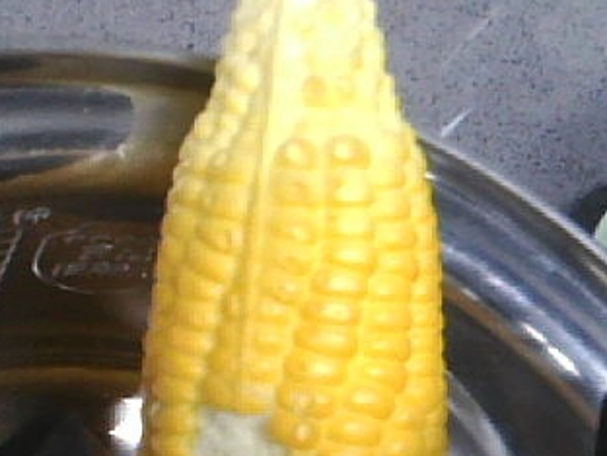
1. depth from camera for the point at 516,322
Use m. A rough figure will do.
The distance from the camera to the point at 516,322 is 0.18 m.
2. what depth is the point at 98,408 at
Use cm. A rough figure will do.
The range from the camera to the point at 98,408 is 20 cm.
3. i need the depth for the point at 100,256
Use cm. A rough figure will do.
The estimated depth of the point at 100,256 from the camera is 17 cm.
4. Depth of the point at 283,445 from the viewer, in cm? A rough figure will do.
The point at 283,445 lies at roughly 12 cm from the camera.
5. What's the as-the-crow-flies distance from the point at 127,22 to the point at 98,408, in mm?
The straight-line distance between the point at 127,22 and the point at 98,408 is 163 mm.
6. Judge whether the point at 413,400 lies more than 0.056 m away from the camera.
Yes.
